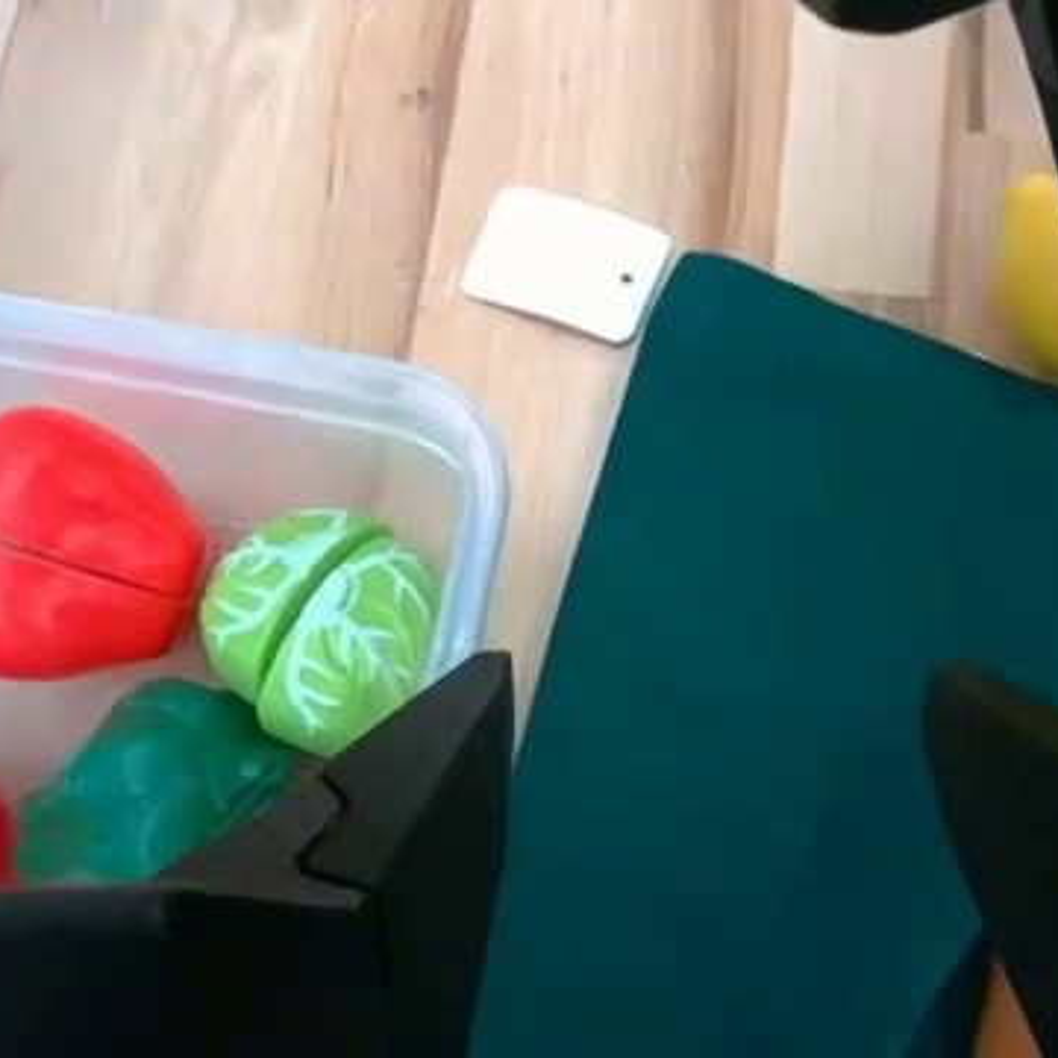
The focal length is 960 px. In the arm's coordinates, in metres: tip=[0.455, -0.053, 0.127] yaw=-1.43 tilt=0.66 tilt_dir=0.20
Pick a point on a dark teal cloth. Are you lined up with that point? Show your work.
Dark teal cloth: at (953, 615)
Going straight down, the gripper lands at: (691, 771)
Gap right in the picture ≈ 0.062 m
Gap up in the picture ≈ 0.036 m
Picture right, in the arm's axes = (cos(yaw), sin(yaw)) = (cos(-1.43), sin(-1.43)) = (0.140, -0.990)
Picture up, in the arm's axes = (-sin(yaw), cos(yaw)) = (0.990, 0.140)
Move = gap right × picture right + gap up × picture up = 0.062 × (0.140, -0.990) + 0.036 × (0.990, 0.140) = (0.044, -0.056) m
Target = tip + move = (0.455, -0.053) + (0.044, -0.056) = (0.499, -0.109) m
Distance to move = √(0.044² + (-0.056)²) = 0.071 m
Lined up (within 0.02 m)? 0.071 ≥ 0.02, so no
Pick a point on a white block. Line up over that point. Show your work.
White block: at (565, 263)
Going straight down, the gripper lands at: (691, 771)
Gap right in the picture ≈ -0.032 m
Gap up in the picture ≈ 0.133 m
Picture right, in the arm's axes = (cos(yaw), sin(yaw)) = (cos(-1.43), sin(-1.43)) = (0.140, -0.990)
Picture up, in the arm's axes = (-sin(yaw), cos(yaw)) = (0.990, 0.140)
Move = gap right × picture right + gap up × picture up = -0.032 × (0.140, -0.990) + 0.133 × (0.990, 0.140) = (0.127, 0.050) m
Target = tip + move = (0.455, -0.053) + (0.127, 0.050) = (0.582, -0.003) m
Distance to move = √(0.127² + 0.050²) = 0.136 m
Already lined up (within 0.02 m)? 0.136 ≥ 0.02, so no
